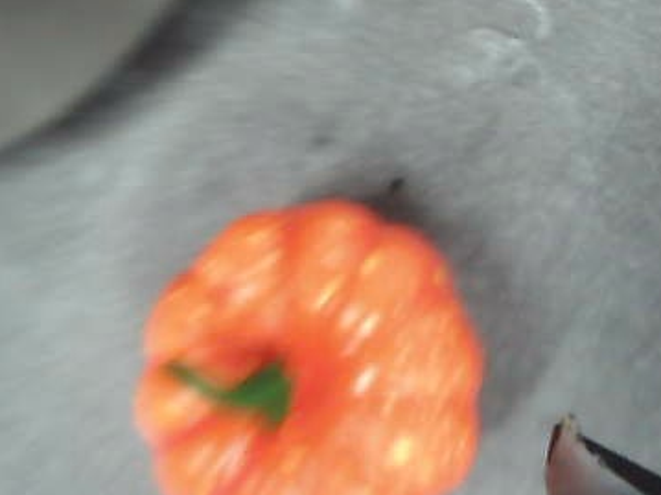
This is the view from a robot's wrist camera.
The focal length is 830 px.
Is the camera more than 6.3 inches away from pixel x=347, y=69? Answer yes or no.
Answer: Yes.
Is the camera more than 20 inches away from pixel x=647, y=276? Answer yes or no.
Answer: No.
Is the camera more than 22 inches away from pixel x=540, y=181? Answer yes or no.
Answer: No.
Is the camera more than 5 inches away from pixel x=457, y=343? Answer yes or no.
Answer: Yes.
